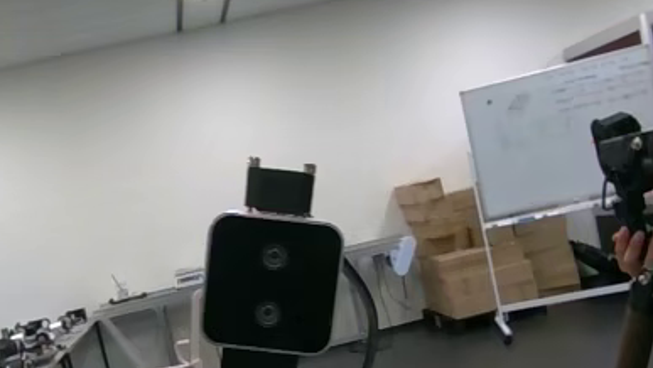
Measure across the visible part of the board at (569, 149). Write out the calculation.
Real size ≈ 91.8 cm
Edge pixels: (550, 70), (582, 199)
Size in pixels = sqrt((582 - 550)^2 + (199 - 70)^2) = 133 px
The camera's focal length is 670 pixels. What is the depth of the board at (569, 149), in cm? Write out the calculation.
Distance from the camera = focal length * real size / size in pixels = 670 * 91.8 / 133 = 462.5 cm
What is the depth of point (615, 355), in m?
3.705
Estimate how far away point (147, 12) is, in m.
4.655
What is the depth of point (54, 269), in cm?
511.9
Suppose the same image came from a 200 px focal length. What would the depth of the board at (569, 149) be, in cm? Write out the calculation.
Distance from the camera = focal length * real size / size in pixels = 200 * 91.8 / 133 = 138.0 cm
